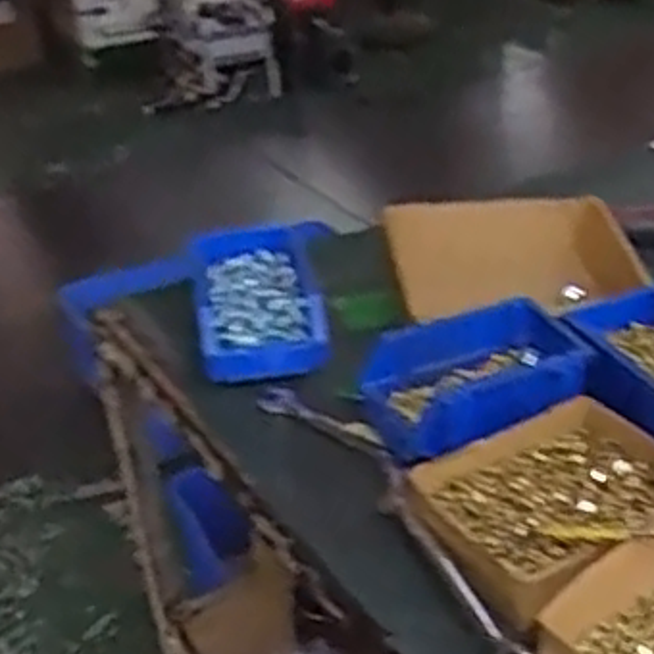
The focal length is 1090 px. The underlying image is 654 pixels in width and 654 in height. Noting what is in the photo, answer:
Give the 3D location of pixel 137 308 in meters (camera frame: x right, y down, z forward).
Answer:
(-0.171, -0.016, 1.035)

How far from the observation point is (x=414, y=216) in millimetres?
1157

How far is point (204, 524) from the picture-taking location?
1488mm

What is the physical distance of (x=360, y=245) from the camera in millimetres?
1017

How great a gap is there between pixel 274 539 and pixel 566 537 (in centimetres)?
22.1

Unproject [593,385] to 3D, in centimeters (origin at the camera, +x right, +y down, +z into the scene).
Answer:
(20.3, 4.5, 81.6)

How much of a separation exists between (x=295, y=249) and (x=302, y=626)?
13.48 inches

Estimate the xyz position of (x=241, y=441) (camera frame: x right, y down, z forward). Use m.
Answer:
(-0.067, 0.092, 0.887)

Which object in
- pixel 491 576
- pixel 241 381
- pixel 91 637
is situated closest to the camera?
pixel 491 576

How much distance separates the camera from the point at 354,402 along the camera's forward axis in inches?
35.33

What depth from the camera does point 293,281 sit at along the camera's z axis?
97.4 cm

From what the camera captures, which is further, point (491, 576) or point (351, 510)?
point (351, 510)

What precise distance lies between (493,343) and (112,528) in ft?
4.22

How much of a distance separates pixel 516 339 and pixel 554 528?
0.20m

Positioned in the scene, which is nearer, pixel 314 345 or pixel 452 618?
pixel 452 618

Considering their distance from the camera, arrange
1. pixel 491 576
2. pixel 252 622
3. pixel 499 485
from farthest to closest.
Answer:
pixel 252 622 → pixel 499 485 → pixel 491 576

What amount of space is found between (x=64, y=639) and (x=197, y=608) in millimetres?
558

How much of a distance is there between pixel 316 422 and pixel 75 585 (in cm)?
114.1

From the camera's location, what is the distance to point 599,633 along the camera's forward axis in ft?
2.12

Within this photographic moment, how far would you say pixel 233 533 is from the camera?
1.48 meters

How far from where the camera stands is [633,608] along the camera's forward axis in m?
0.66

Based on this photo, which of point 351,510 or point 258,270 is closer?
point 351,510

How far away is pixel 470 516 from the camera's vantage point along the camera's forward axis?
745 millimetres
